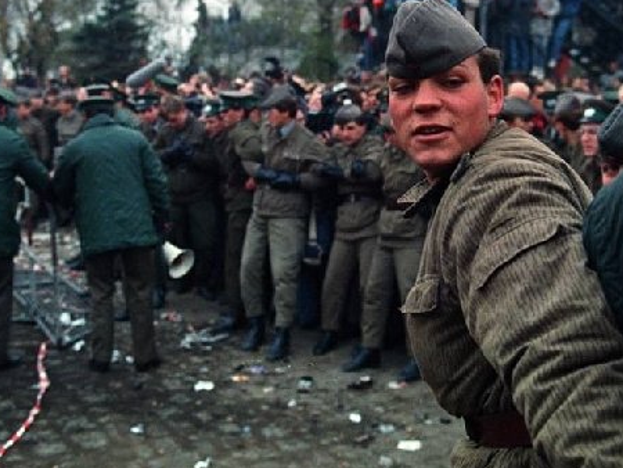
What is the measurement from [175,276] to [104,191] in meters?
1.30

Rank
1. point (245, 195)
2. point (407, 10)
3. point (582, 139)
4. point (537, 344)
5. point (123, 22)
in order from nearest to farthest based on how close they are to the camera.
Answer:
point (537, 344)
point (407, 10)
point (582, 139)
point (245, 195)
point (123, 22)

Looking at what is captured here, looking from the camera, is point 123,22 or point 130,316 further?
point 123,22

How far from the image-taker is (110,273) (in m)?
7.24

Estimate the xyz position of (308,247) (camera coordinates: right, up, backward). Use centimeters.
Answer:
(-3, -13, -822)

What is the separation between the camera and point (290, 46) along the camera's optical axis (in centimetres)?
3302

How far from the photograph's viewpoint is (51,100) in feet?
56.4

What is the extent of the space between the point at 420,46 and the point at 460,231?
61 centimetres

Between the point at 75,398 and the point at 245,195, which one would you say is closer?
the point at 75,398

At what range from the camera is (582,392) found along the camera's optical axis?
1.34m

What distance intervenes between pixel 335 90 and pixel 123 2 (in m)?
26.1

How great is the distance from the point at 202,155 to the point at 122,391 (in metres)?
3.14

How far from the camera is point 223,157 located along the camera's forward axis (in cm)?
897

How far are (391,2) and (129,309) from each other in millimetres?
12279

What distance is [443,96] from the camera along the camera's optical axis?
215 centimetres

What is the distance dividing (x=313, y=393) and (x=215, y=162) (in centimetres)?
342

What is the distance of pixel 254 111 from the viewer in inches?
347

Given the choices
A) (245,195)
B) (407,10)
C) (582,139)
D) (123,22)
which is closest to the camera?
(407,10)

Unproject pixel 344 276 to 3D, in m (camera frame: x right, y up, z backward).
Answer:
(0.29, -0.38, -7.57)

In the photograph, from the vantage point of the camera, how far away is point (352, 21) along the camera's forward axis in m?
18.6

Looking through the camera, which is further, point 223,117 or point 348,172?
point 223,117

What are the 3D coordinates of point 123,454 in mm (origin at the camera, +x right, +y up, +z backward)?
(-1192, -1409, -5494)

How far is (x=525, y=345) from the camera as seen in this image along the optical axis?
1.44m
